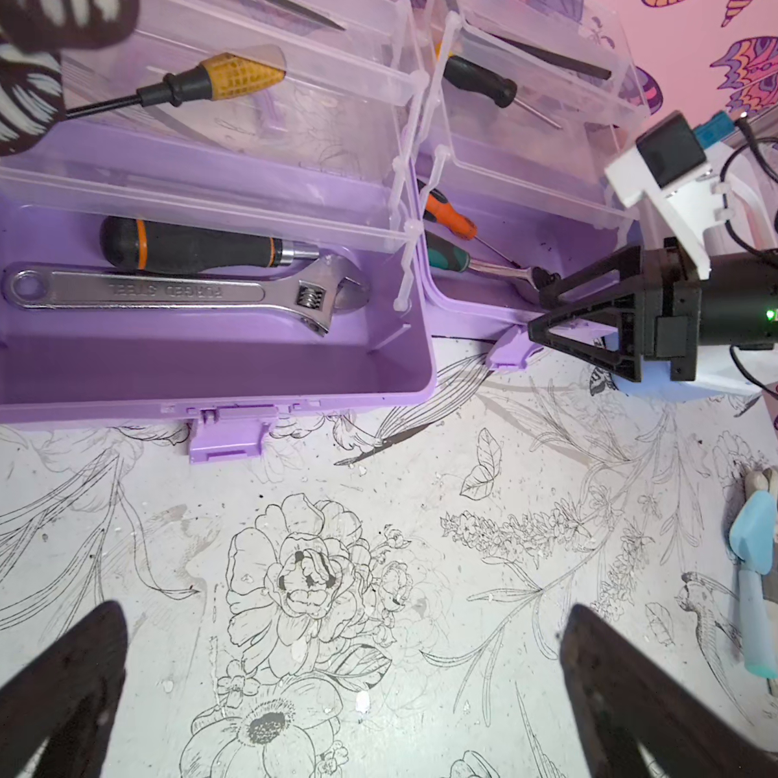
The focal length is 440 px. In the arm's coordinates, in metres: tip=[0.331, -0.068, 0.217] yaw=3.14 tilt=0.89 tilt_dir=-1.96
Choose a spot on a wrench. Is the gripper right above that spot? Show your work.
Wrench: at (182, 292)
Where the gripper would land: (205, 574)
Offset right in the image ≈ -0.035 m
Offset up in the image ≈ 0.173 m
Image right, in the arm's axes = (cos(yaw), sin(yaw)) = (cos(3.14), sin(3.14)) = (-1.000, 0.002)
Image up, in the arm's axes = (-sin(yaw), cos(yaw)) = (-0.002, -1.000)
Move = offset right · image right + offset up · image up = -0.035 · (-1.000, 0.002) + 0.173 · (-0.002, -1.000) = (0.035, -0.173) m
New position = tip + move = (0.331, -0.068) + (0.035, -0.173) = (0.366, -0.241) m
Distance to move = √(0.035² + (-0.173)²) = 0.177 m
Lined up (within 0.02 m)? 0.177 ≥ 0.02, so no
